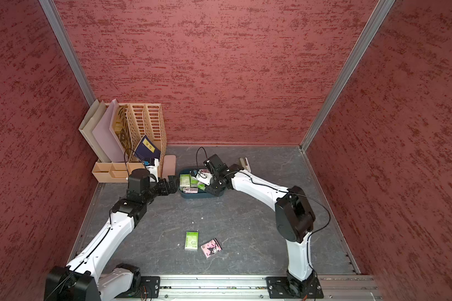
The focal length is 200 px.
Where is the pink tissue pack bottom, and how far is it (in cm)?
(213, 246), 82.7 cm
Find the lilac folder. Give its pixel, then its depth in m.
(102, 132), 0.920 m
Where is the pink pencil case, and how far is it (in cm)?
(169, 168), 109.7 cm
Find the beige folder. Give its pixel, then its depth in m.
(90, 122), 0.904 m
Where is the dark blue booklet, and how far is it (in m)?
(146, 150), 1.068 m
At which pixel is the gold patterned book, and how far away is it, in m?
(120, 128), 1.018 m
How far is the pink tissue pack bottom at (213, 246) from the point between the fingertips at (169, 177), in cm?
33.8
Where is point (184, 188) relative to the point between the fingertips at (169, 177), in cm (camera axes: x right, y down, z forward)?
5.4, 6.3, 14.7
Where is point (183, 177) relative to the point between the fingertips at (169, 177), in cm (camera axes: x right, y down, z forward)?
4.4, 1.2, 17.1
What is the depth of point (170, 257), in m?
0.83
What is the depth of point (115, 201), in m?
0.99
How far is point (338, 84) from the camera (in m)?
0.94
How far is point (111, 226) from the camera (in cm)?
52.0
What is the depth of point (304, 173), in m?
1.11
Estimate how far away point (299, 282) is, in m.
0.65
